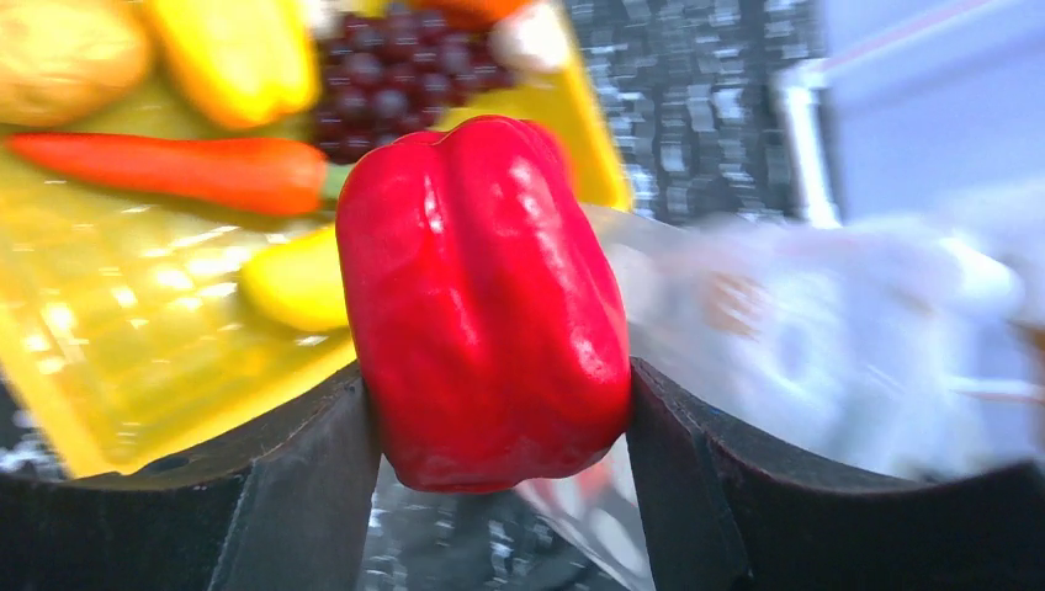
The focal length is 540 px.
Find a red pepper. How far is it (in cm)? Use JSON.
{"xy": [484, 294], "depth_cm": 11.1}
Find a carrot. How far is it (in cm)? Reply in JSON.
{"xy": [263, 175], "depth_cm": 28.0}
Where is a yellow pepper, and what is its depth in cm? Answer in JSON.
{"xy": [237, 42], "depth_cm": 26.2}
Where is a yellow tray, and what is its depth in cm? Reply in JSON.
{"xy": [147, 362], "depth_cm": 28.5}
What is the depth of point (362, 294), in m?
0.115
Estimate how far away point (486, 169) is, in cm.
11.1
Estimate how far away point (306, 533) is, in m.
0.087
